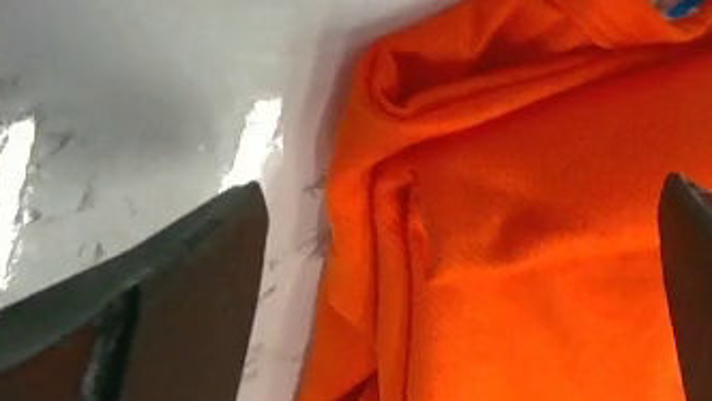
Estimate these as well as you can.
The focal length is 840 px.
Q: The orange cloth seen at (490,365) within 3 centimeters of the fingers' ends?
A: No
